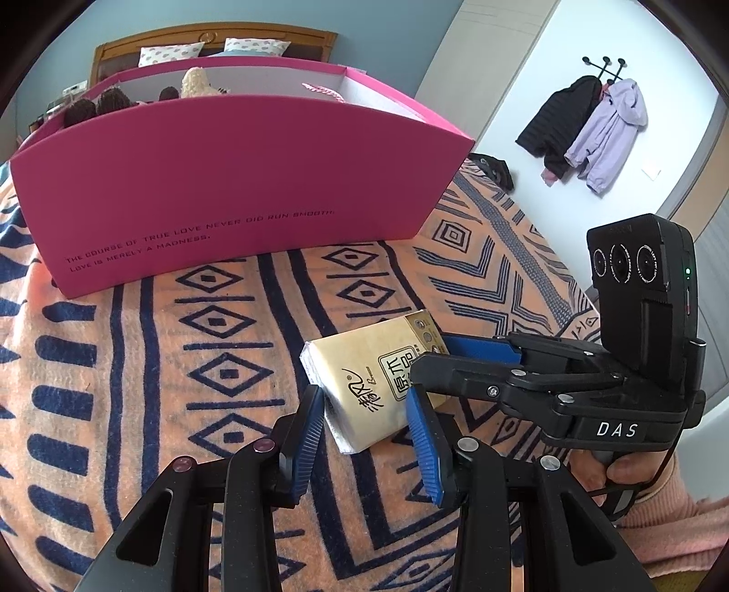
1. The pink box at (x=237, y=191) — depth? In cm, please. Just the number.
12.5
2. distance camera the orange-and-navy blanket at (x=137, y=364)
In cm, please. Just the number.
10.7
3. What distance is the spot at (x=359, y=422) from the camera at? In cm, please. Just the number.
11.4
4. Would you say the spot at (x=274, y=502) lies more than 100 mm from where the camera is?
no
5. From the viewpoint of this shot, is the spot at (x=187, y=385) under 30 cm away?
yes
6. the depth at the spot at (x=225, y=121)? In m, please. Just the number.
0.088
